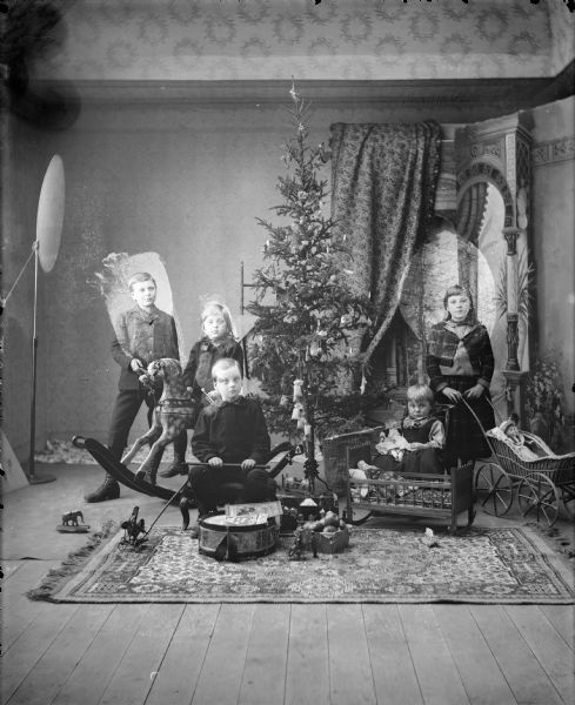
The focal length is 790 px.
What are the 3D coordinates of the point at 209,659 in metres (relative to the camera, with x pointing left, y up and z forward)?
(0.35, -1.40, 3.60)

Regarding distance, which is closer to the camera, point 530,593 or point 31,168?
point 530,593

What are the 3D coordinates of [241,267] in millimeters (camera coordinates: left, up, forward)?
(411, 764, 7098)

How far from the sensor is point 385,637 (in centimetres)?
385

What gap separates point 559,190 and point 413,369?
1996mm

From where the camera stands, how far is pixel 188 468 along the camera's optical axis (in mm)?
6105

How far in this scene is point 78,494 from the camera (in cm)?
652

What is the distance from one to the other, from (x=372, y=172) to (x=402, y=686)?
496 centimetres

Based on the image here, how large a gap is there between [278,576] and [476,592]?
1155 mm

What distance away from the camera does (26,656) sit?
3.63m

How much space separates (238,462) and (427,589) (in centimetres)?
184

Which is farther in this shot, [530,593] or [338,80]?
[338,80]

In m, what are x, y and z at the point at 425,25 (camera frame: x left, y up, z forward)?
(-0.98, 2.34, 5.66)

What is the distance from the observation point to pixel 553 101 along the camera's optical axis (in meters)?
6.78

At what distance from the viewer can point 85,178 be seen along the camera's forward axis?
720 centimetres

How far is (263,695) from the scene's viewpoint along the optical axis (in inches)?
129

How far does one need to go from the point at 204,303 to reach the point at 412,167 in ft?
7.53

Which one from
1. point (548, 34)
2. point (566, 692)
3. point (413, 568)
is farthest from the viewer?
point (548, 34)

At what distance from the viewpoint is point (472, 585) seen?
179 inches

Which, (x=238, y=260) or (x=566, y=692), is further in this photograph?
(x=238, y=260)

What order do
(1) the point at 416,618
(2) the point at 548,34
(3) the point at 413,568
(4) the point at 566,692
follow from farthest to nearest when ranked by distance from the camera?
1. (2) the point at 548,34
2. (3) the point at 413,568
3. (1) the point at 416,618
4. (4) the point at 566,692

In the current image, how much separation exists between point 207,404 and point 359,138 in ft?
9.21

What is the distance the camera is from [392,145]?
23.7 feet
